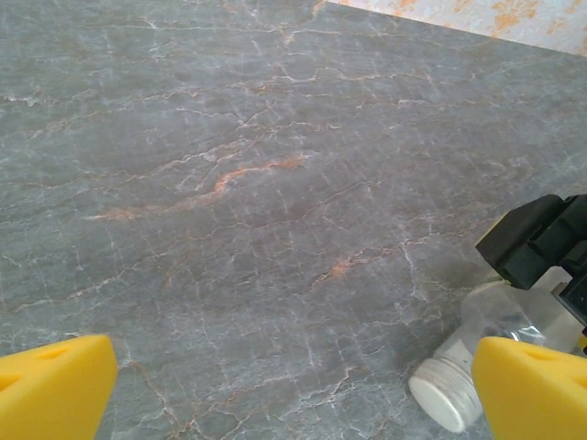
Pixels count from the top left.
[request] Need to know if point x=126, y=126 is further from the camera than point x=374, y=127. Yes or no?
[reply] no
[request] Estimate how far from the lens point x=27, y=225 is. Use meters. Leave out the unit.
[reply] 0.239
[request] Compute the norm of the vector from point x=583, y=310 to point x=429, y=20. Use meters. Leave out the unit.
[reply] 0.415
